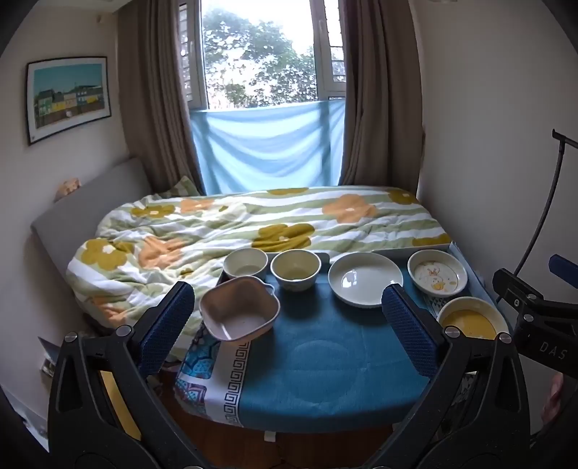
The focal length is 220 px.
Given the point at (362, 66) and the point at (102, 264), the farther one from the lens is the point at (362, 66).
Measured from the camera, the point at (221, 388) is 30 centimeters away.
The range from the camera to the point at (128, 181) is 131 centimeters.
